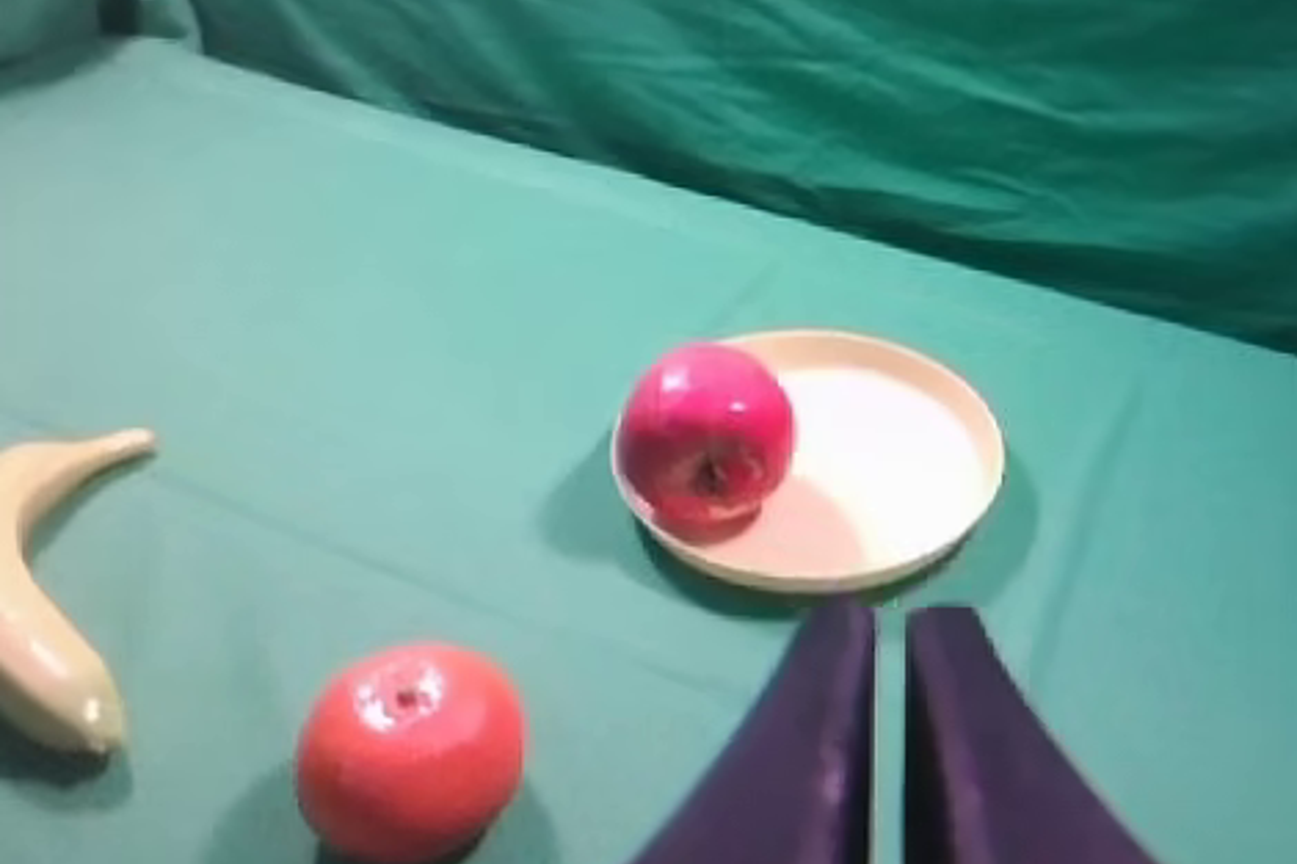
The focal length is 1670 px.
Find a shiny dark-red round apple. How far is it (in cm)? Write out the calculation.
Position in the image: (710, 434)
Opposite edges: (652, 509), (761, 363)
Size in pixels = √((761 − 652)² + (509 − 363)²) = 182 px
Actual size ≈ 6.4 cm
Depth = focal length × actual size / size in pixels = 1670 × 6.4 / 182 = 58.7 cm
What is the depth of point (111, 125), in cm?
81.8
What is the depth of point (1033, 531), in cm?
61.6
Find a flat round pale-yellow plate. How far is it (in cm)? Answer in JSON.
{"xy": [898, 467], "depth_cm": 64.2}
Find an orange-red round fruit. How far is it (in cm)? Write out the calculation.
Position in the image: (409, 752)
Opposite edges: (296, 756), (522, 756)
Size in pixels = 522 − 296 = 226 px
Actual size ≈ 5.9 cm
Depth = focal length × actual size / size in pixels = 1670 × 5.9 / 226 = 43.6 cm
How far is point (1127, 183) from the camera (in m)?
0.764
